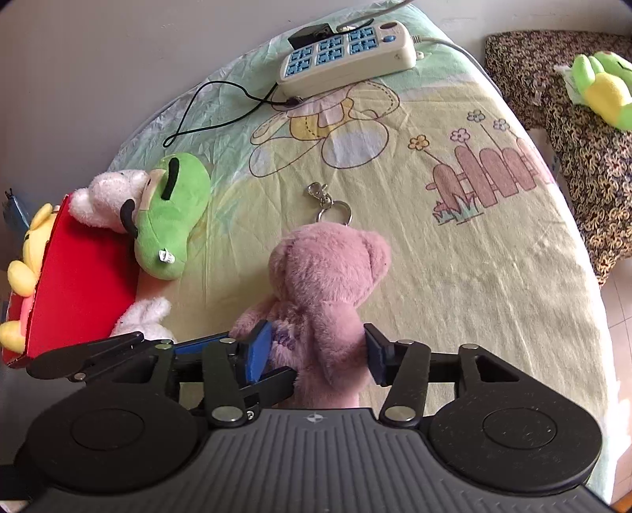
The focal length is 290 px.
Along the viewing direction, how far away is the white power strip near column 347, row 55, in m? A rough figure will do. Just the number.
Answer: 0.27
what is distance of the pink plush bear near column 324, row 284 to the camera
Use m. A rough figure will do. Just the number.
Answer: 0.15
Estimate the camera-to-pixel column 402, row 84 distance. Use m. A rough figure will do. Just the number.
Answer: 0.26
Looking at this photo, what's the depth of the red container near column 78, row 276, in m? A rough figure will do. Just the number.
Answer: 0.24
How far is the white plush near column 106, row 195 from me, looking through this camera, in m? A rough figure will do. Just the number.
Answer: 0.22
